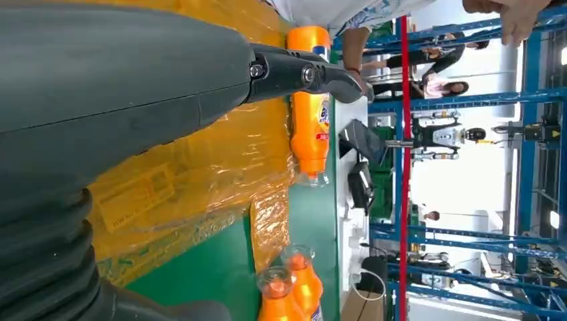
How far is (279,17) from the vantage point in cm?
49.9

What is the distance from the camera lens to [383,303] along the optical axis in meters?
0.91

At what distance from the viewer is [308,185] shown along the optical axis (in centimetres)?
63.8
